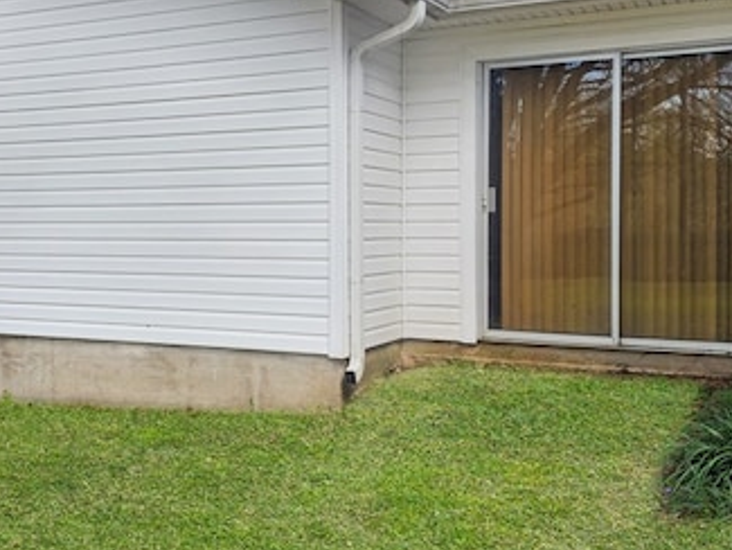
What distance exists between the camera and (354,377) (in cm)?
589

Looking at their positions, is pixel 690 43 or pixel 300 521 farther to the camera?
pixel 690 43

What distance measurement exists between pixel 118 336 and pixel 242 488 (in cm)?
230

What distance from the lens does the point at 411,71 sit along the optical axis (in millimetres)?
6707

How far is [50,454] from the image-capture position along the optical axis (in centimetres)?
535

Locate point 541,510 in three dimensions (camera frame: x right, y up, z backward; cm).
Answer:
(73, -99, -417)

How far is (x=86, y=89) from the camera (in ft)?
21.5

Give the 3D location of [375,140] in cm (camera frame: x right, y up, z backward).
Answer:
(5, 89, -623)

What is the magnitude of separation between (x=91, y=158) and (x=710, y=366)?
433 cm

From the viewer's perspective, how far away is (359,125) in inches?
232

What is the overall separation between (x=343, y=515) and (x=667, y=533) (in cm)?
131

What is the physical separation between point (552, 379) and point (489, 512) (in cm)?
212

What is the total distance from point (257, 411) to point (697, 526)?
289 cm

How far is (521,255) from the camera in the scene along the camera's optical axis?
663cm

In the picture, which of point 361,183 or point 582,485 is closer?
point 582,485

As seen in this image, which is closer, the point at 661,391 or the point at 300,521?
the point at 300,521

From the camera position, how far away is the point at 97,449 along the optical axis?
5.39 m

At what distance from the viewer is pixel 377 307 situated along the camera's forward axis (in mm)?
6310

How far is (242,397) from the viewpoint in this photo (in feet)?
20.1

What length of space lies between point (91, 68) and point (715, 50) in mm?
4162

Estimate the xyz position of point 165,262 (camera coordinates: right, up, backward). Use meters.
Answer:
(-1.37, 0.09, -6.37)
